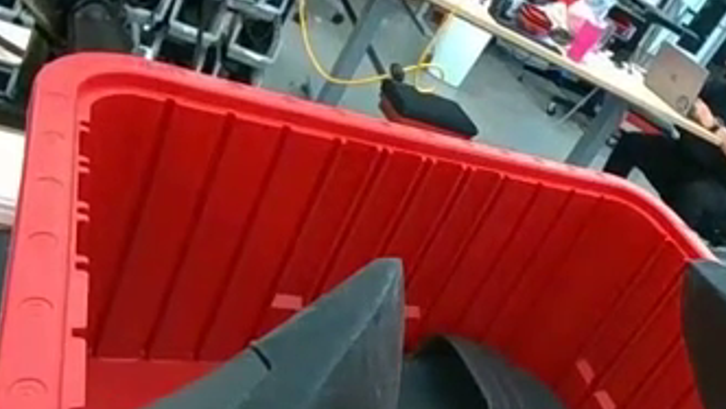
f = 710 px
depth check: the point at x=191, y=246 beyond the point at x=36, y=252? Write 1 for yes and 0 for no.
Answer: 1
Under 30 centimeters from the camera, the point at x=9, y=47? Write 1 for yes and 0 for no.
Answer: 0
which one is more distant the point at x=665, y=171 or the point at x=558, y=99
Answer: The point at x=558, y=99.
If I'm looking through this camera, how far away is the point at x=464, y=82?
Answer: 356.9 centimeters.
Looking at this photo, what's the depth of the point at x=525, y=197?
Answer: 50.5 centimeters.
